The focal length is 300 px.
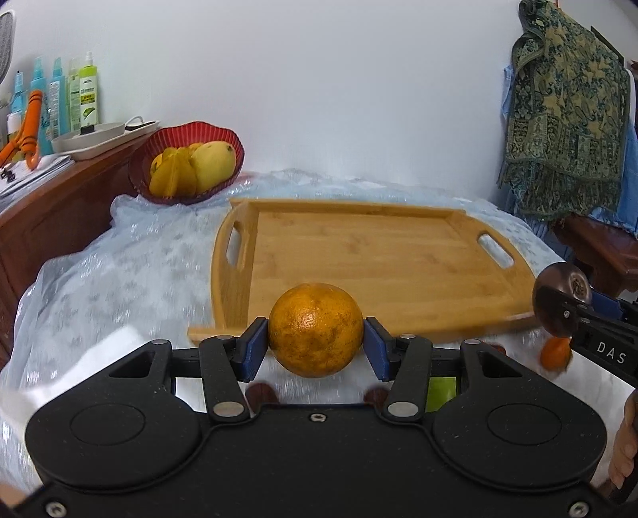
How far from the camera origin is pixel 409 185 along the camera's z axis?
2.388 feet

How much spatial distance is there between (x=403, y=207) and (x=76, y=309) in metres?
0.464

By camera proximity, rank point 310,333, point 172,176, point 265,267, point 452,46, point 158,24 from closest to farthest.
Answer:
1. point 310,333
2. point 265,267
3. point 172,176
4. point 158,24
5. point 452,46

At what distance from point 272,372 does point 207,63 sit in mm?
679

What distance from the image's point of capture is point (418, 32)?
0.547 meters

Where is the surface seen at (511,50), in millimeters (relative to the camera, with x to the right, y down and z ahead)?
(537, -556, 548)

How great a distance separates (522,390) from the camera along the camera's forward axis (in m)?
0.057

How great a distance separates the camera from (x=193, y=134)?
54.3 centimetres

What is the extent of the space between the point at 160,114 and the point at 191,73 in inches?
5.20

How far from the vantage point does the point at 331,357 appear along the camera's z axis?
12.8 centimetres

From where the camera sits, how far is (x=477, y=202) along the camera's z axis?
0.647 meters

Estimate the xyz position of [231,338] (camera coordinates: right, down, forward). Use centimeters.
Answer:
(-3.3, 3.4, 10.6)

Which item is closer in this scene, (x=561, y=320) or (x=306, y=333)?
(x=306, y=333)

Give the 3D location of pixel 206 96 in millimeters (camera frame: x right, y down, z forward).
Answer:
(-266, -371, 609)

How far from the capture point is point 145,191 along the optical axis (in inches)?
16.90

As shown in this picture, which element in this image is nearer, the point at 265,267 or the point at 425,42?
the point at 265,267

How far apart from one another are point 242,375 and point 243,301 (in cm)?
16.1

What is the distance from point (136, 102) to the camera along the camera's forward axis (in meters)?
0.588

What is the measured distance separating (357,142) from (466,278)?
485 mm

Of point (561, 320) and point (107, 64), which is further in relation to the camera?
point (107, 64)

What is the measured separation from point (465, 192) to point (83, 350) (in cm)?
90.2

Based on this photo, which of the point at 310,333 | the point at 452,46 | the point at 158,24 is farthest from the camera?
the point at 452,46

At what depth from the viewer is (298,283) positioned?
293 mm
